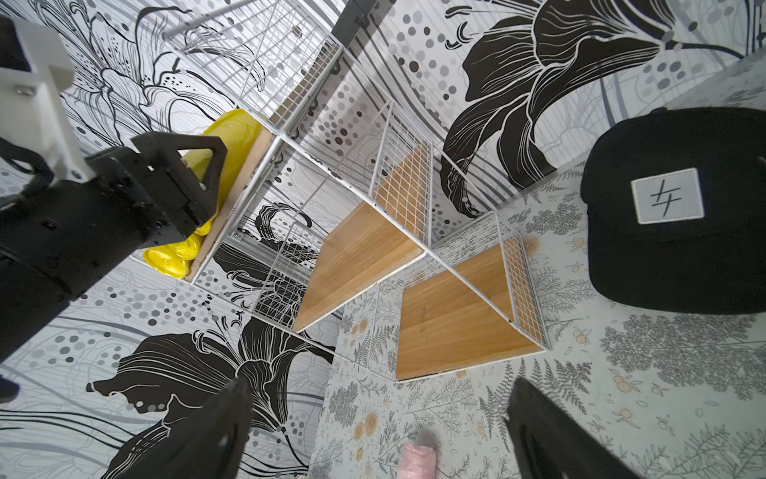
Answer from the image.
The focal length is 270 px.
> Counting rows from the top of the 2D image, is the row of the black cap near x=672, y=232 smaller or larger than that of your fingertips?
smaller
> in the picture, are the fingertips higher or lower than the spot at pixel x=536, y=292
lower
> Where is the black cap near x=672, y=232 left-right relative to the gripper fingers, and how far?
right 31.2cm
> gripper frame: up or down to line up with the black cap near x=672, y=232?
down
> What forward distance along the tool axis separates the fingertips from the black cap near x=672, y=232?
20.1cm
